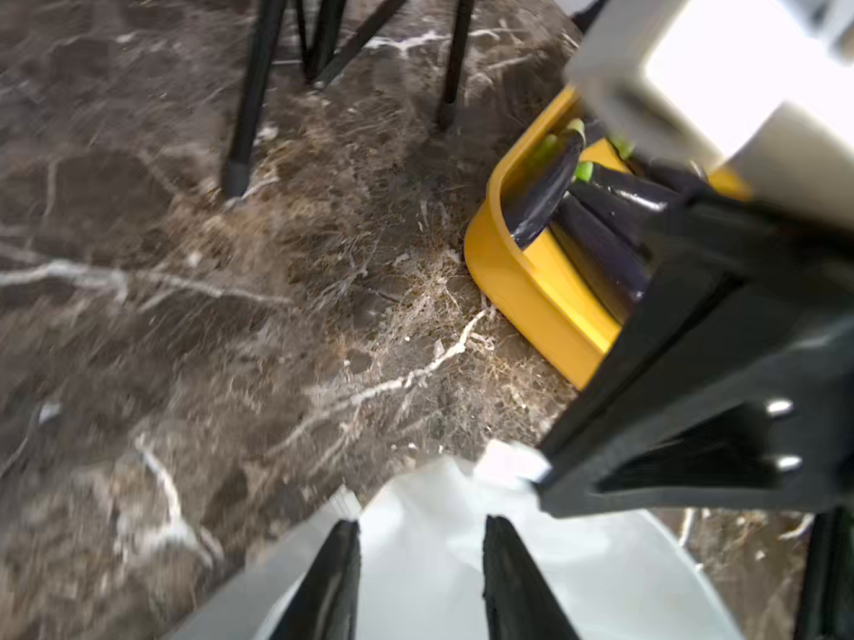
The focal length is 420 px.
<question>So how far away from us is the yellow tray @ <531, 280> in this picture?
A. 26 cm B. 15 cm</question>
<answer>A</answer>
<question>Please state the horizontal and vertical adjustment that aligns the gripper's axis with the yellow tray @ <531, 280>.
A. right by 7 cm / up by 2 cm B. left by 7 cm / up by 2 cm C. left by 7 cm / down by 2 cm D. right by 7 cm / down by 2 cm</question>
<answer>D</answer>
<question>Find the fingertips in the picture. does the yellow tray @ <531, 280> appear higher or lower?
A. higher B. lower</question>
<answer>A</answer>
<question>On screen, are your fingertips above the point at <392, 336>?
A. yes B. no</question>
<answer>B</answer>
